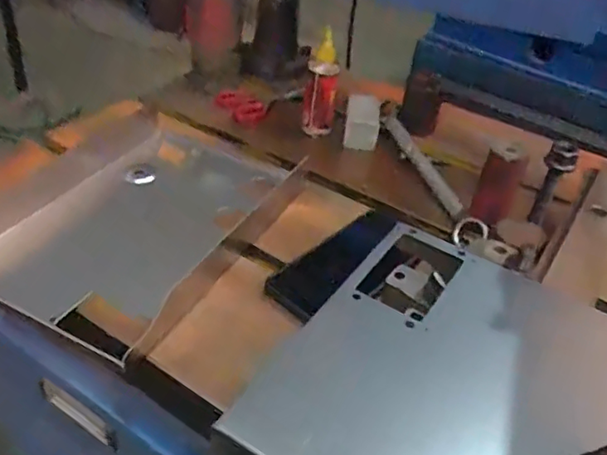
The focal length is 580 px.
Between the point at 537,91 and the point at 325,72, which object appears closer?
the point at 325,72

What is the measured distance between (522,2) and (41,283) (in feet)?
3.078

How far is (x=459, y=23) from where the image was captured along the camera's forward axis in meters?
1.076

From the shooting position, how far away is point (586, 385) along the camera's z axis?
31.9cm

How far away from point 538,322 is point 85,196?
468 mm

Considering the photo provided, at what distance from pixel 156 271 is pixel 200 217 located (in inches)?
3.40

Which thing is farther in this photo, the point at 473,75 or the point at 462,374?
the point at 473,75

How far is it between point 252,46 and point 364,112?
9.37 inches

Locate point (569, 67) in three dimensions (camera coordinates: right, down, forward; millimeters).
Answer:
(506, -304, 1109)

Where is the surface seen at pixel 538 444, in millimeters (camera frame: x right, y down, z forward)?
(115, 106, 286)

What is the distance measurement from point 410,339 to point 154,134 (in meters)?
0.474

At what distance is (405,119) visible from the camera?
0.778 m

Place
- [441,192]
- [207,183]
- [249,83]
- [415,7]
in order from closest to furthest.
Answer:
[441,192] < [207,183] < [249,83] < [415,7]

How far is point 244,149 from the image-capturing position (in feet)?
2.545

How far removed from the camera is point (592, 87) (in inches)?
43.85

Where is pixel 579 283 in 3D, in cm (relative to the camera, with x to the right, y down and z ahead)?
(21.6, 4.4, 45.5)

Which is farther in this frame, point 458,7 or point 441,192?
point 458,7

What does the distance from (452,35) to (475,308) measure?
864 mm

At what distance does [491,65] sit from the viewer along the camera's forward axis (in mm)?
1123

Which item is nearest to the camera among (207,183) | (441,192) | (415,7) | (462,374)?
(462,374)

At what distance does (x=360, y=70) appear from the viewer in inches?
42.51

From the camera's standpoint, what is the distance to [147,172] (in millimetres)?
671

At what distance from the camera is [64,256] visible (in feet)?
2.048
